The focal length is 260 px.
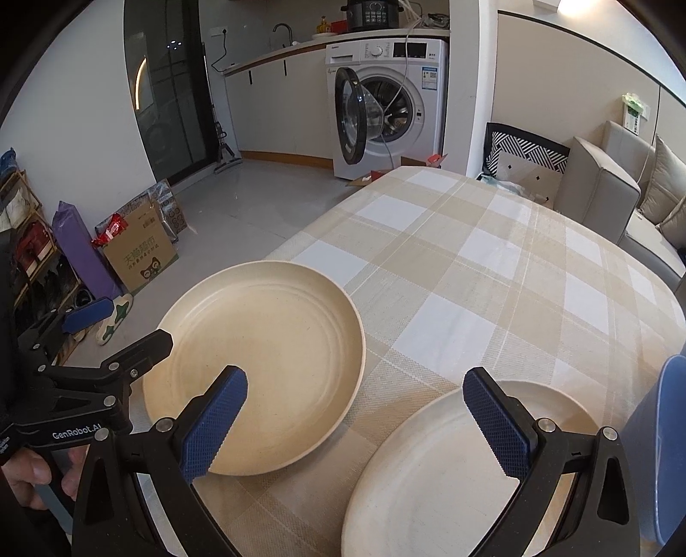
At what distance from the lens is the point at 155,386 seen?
0.552ft

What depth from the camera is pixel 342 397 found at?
0.17 m

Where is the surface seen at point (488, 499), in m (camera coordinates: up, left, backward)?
(-0.137, -0.089, -0.118)

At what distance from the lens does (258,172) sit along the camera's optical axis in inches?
66.09

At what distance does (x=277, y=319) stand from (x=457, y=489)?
20.4 centimetres

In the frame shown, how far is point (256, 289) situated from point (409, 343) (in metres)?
0.15

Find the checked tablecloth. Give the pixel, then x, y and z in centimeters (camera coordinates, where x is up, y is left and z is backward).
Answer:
(472, 266), at (3.3, -13.3, -27.6)

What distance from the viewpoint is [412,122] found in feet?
3.22

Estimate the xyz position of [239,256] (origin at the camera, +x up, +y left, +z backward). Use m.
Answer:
(0.164, 0.493, -1.031)

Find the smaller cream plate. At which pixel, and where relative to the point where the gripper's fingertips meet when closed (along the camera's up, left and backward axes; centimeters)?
(455, 471), offset (-8.0, -6.5, -0.5)

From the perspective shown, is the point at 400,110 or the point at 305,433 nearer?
the point at 305,433

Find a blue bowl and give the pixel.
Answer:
(660, 450)

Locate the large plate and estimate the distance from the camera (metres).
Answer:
(257, 364), 0.202 metres

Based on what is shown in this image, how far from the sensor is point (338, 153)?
1.32 m

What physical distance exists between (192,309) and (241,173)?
6.246ft

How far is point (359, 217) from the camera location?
0.35m

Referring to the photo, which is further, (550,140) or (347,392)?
(550,140)

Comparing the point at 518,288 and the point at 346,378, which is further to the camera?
the point at 518,288

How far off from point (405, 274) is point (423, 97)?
3.447 feet

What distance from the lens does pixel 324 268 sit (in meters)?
0.28

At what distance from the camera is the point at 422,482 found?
0.13m
